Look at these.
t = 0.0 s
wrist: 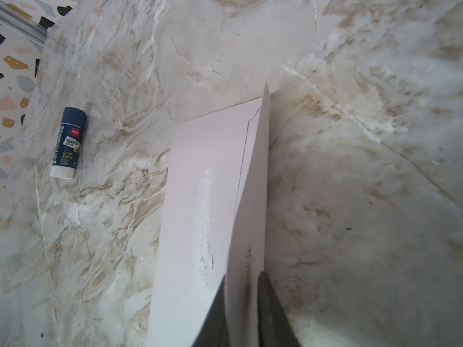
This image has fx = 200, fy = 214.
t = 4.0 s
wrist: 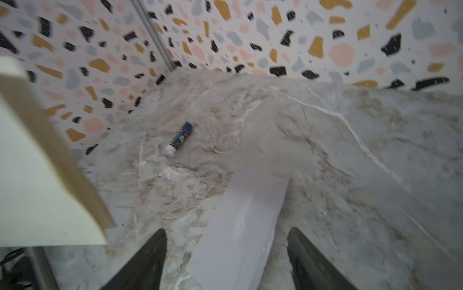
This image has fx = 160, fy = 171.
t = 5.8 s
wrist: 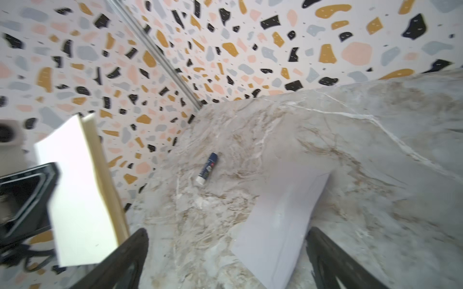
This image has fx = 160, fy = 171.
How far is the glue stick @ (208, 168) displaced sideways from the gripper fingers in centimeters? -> Left by 5.5 centimeters.
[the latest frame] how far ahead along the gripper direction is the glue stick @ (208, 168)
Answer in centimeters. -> About 35.3 centimeters.
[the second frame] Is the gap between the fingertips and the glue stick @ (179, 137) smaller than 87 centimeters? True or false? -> True.
